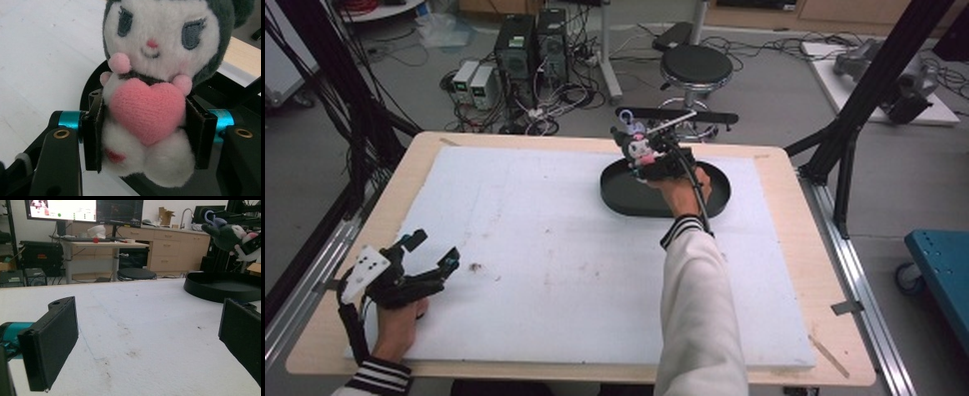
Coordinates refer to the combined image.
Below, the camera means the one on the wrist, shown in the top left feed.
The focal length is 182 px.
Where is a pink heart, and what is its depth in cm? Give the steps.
Location: (147, 109)
Endpoints: (124, 84), (174, 128)
Span in pixels = sqrt((174 - 124)^2 + (128 - 84)^2) = 67 px
Real span: about 2.9 cm
Depth = focal length * real span / span in pixels = 182 * 2.9 / 67 = 7.9 cm
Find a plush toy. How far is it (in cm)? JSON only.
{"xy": [156, 85], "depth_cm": 8.0}
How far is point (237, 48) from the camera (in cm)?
27.9
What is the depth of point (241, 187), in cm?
6.0
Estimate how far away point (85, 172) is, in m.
0.196
